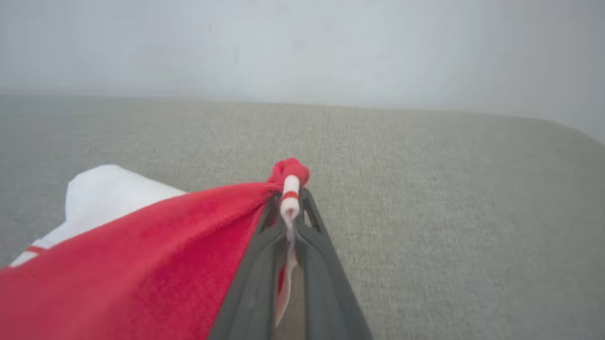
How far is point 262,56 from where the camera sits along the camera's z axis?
1.283 ft

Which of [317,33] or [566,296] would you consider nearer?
[566,296]

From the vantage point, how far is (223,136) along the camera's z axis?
23.8 cm

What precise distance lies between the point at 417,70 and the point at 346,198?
30.5cm

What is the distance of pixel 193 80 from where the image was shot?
1.380ft

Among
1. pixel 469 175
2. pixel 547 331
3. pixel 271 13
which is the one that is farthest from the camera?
pixel 271 13

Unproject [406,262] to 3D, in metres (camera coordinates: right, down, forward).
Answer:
(0.062, 0.055, 0.145)

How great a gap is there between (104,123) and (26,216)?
0.125 metres

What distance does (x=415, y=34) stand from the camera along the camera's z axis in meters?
0.357

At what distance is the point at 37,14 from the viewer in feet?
1.186

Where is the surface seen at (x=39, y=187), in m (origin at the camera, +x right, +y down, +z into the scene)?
(-0.210, 0.014, 0.186)

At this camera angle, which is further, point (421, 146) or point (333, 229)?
point (421, 146)

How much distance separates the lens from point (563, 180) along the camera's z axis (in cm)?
20.3

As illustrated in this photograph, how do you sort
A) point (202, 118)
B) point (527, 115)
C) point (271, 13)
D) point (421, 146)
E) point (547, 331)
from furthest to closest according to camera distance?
1. point (527, 115)
2. point (271, 13)
3. point (202, 118)
4. point (421, 146)
5. point (547, 331)

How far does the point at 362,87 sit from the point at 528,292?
0.346 meters

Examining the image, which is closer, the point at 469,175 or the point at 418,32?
the point at 469,175

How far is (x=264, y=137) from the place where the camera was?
23.9 cm

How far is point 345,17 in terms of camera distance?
1.149 ft

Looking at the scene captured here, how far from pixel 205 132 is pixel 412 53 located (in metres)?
0.316

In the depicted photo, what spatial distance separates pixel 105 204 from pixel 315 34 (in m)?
0.336

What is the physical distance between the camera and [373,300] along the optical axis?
0.421 ft

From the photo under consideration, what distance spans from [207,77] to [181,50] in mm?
52

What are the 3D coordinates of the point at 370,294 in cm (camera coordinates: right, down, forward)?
(3.7, 6.9, 13.1)
